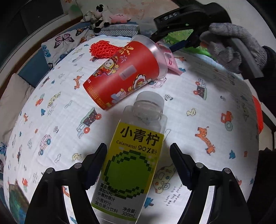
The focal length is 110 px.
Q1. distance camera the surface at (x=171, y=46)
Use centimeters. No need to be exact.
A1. It's about 22cm away.

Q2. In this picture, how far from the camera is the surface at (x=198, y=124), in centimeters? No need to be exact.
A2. Roughly 15cm.

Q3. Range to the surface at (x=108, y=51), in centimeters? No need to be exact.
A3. It's roughly 23cm from the lens.

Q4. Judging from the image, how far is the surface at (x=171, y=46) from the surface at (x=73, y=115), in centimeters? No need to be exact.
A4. It's about 28cm.

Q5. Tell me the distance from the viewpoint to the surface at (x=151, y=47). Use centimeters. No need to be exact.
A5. Close to 13cm.

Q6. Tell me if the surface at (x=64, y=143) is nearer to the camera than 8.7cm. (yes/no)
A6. No.

